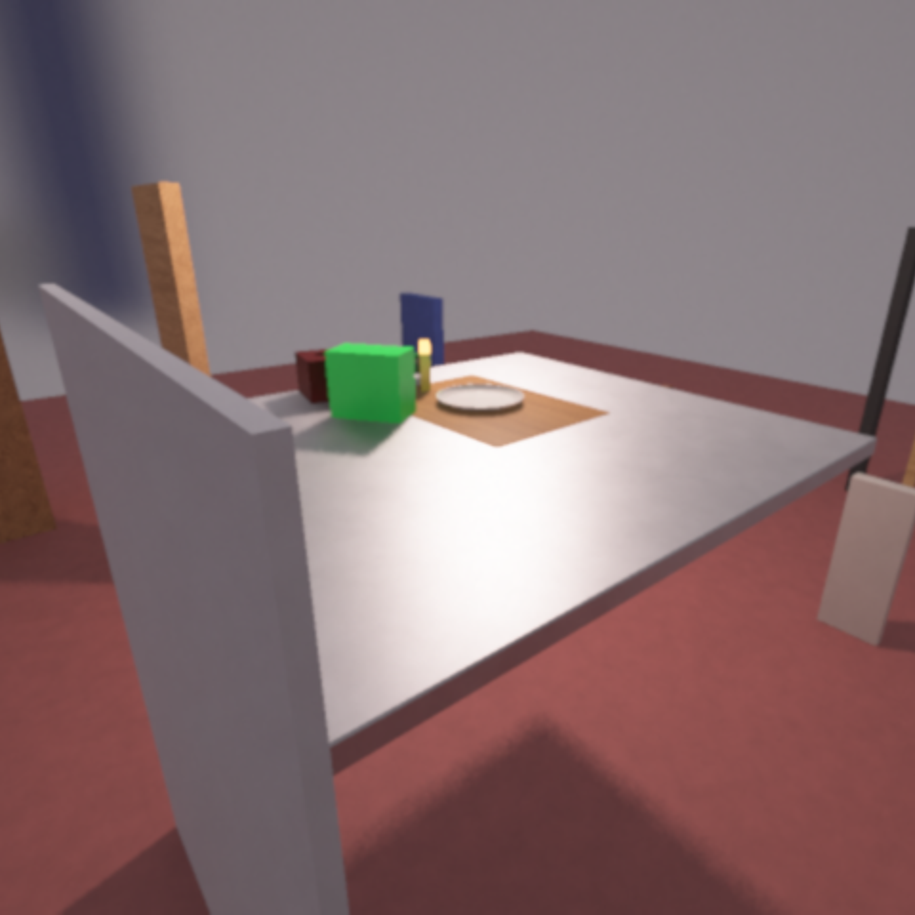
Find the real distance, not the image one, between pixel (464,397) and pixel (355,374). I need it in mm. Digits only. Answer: 232
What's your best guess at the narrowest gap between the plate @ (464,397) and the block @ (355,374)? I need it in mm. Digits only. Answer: 48
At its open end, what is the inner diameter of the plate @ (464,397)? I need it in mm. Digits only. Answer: 158
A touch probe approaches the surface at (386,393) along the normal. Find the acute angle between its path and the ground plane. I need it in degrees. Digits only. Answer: 0
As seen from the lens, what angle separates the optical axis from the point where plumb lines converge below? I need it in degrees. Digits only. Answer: 69
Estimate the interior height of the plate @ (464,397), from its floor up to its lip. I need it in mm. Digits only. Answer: 10
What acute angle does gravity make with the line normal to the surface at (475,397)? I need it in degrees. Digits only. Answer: 2
